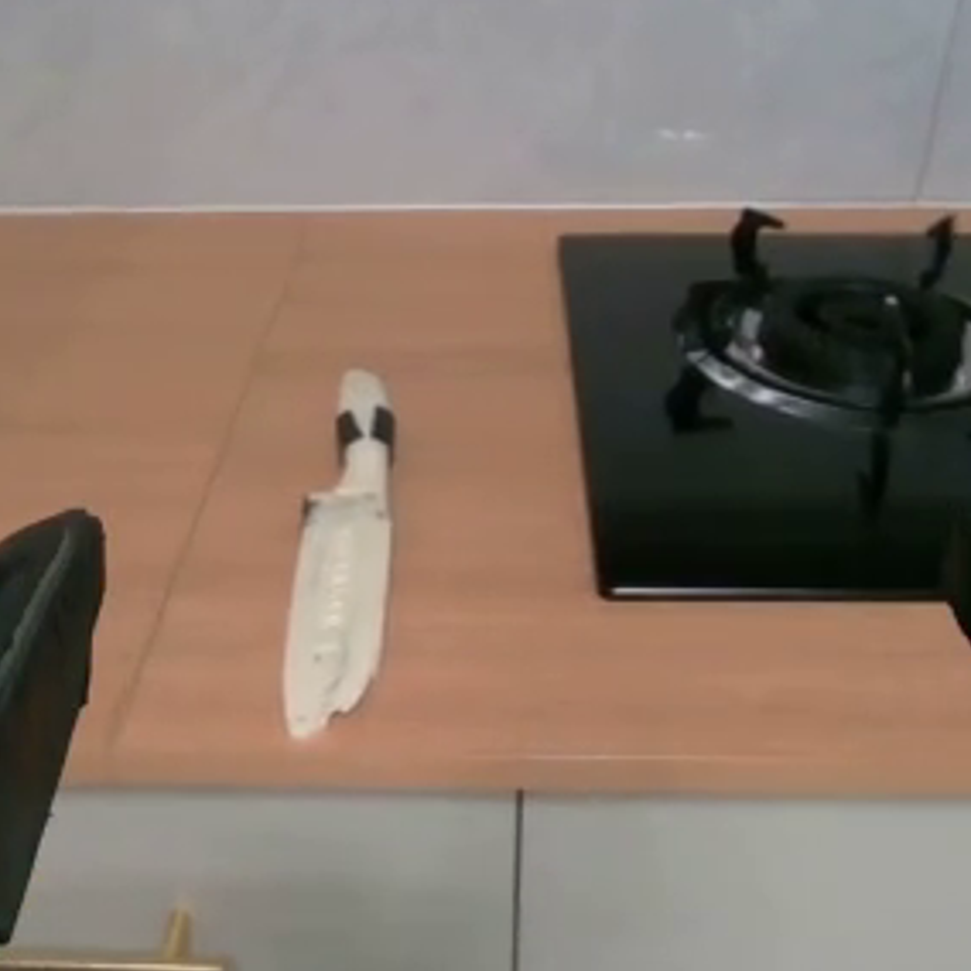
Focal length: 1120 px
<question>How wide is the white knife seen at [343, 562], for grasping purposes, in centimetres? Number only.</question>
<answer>3.7</answer>
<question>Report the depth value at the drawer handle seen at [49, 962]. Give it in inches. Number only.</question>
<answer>21.6</answer>
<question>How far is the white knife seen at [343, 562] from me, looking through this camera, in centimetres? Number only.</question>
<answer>48.2</answer>
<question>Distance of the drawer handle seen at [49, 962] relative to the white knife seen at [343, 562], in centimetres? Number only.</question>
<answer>25.6</answer>
